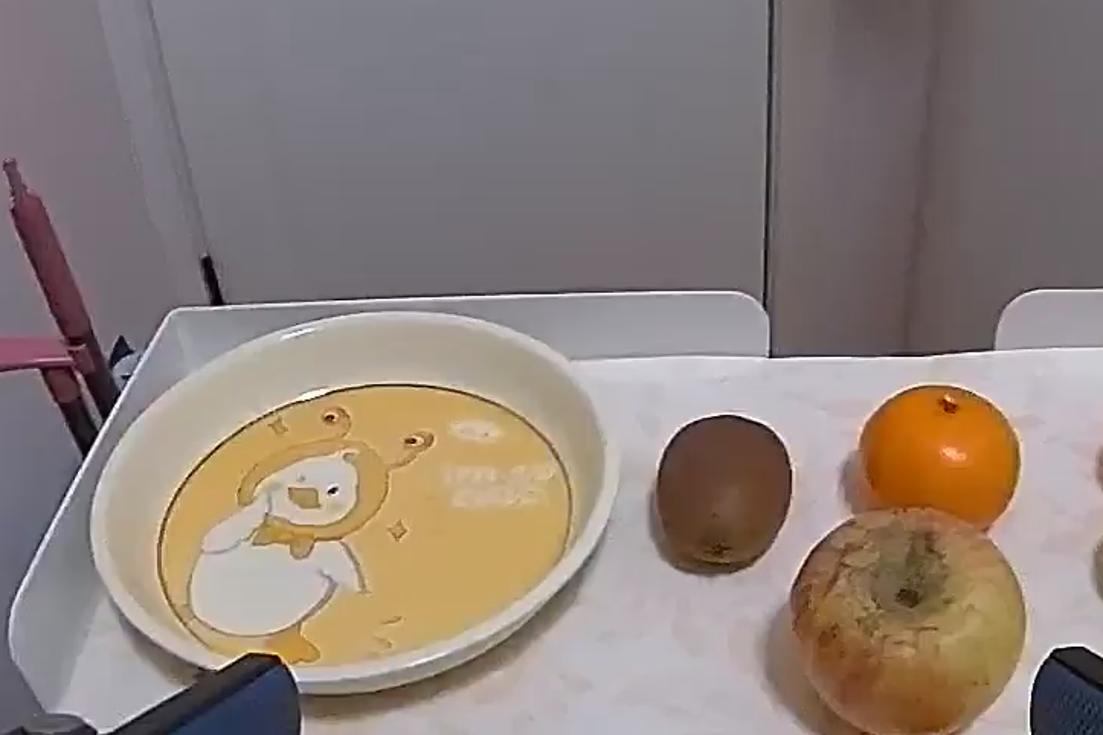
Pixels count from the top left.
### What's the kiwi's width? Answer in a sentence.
I'd say 5.1 centimetres.

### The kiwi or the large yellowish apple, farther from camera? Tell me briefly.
The kiwi, by depth.

